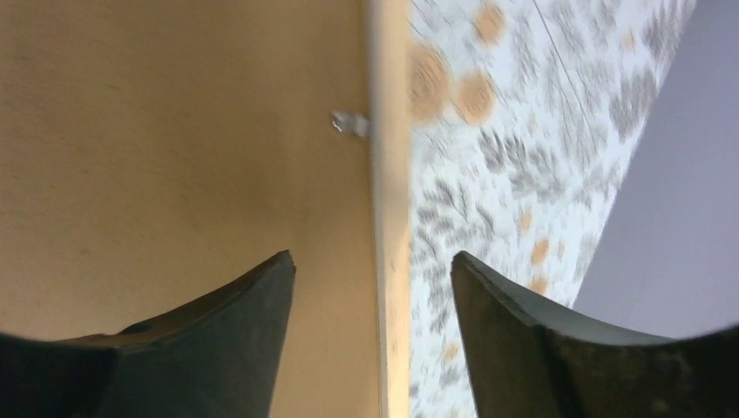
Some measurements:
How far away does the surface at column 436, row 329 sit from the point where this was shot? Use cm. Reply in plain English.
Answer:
Its depth is about 25.1 cm.
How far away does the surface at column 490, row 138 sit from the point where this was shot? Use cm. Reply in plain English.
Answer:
Its depth is about 22.5 cm.
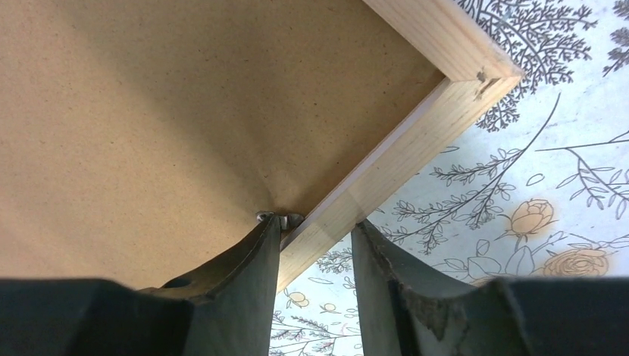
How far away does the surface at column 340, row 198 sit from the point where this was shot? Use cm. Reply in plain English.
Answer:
Its depth is about 13.6 cm.
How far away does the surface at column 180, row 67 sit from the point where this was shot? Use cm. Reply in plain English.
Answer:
Its depth is about 12.2 cm.
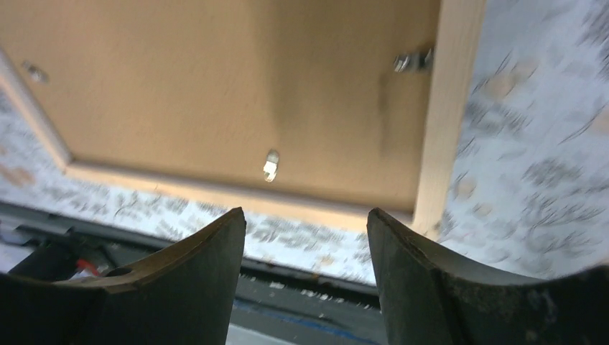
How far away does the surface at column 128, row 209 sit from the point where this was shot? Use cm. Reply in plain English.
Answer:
Its depth is about 33.6 cm.
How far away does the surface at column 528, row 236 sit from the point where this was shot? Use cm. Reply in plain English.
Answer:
Its depth is about 18.3 cm.
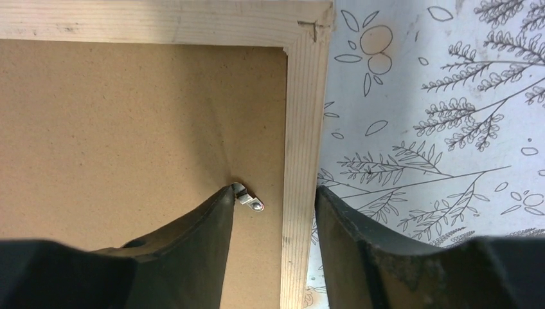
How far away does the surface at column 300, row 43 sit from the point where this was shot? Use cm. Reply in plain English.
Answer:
Its depth is about 11.3 cm.
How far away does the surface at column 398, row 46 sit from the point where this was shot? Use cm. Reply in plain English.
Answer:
Its depth is about 11.3 cm.
